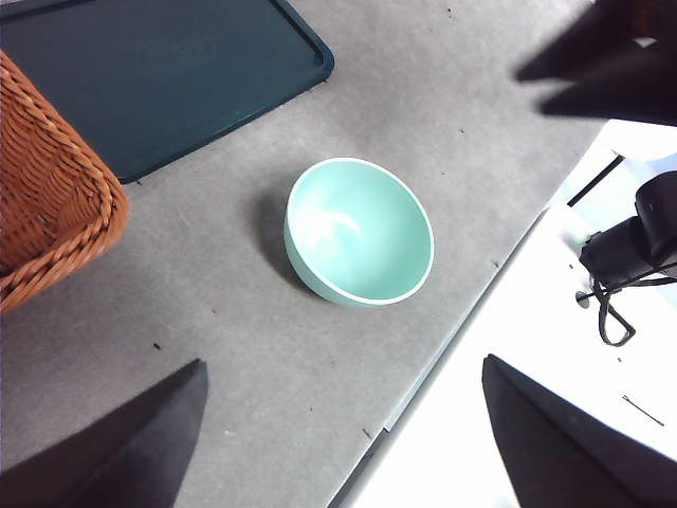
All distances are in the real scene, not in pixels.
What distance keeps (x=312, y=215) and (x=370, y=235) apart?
5.3 centimetres

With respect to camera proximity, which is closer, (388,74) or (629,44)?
(629,44)

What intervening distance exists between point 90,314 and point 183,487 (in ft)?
0.40

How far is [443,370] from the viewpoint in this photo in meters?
0.40

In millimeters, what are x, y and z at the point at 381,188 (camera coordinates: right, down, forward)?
(29, -55, 402)

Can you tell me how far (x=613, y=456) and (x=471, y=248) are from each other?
406 mm

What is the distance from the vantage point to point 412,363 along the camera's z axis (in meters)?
0.39

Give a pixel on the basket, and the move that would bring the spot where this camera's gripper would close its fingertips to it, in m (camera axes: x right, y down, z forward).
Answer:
[48, 191], offset (-0.183, -0.069, 0.172)

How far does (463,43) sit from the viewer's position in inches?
23.92

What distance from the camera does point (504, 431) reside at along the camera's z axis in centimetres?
10.7

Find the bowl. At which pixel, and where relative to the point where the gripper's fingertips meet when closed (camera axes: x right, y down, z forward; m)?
[361,234], offset (0.012, -0.047, 0.292)

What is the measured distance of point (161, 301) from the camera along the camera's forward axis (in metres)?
0.33

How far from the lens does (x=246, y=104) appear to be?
416 mm

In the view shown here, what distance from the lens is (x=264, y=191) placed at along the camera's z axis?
1.297 ft

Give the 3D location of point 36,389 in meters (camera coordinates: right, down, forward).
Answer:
(-0.178, 0.078, 0.276)

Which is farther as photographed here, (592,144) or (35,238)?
(592,144)

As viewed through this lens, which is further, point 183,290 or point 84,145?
point 183,290

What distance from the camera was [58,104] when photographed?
1.126 ft

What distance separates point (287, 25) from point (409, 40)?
0.522ft
